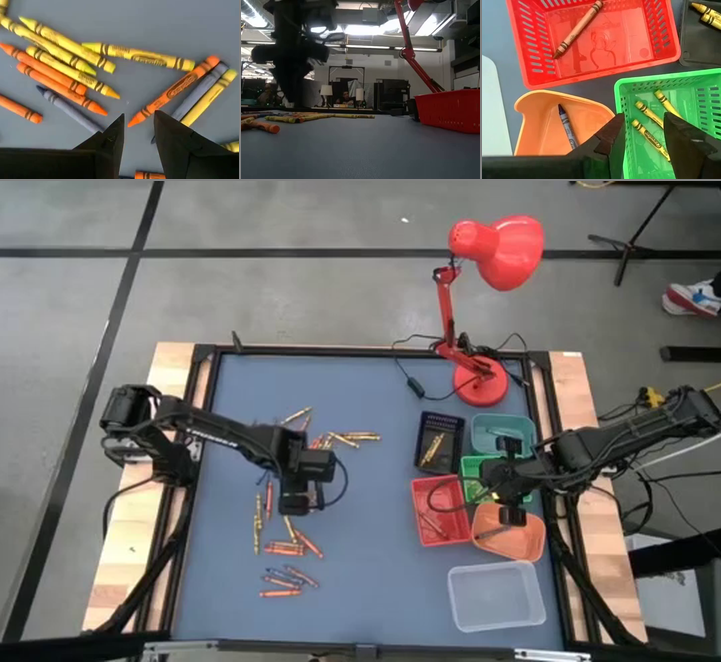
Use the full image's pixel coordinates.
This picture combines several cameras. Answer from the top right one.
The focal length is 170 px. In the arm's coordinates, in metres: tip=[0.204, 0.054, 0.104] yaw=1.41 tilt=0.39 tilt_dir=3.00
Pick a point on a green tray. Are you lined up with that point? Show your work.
Green tray: at (681, 105)
Going straight down, the gripper lands at: (636, 111)
Offset right in the image ≈ 0.058 m
Offset up in the image ≈ 0.006 m
Image right, in the arm's axes = (cos(yaw), sin(yaw)) = (cos(1.41), sin(1.41)) = (0.160, 0.987)
Image up, in the arm's axes = (-sin(yaw), cos(yaw)) = (-0.987, 0.160)
Move = offset right × image right + offset up × image up = 0.058 × (0.160, 0.987) + 0.006 × (-0.987, 0.160) = (0.003, 0.058) m
Target = tip + move = (0.204, 0.054) + (0.003, 0.058) = (0.207, 0.112) m
Length of the move = √(0.003² + 0.058²) = 0.058 m
Lined up (within 0.02 m)? 0.058 ≥ 0.02, so no
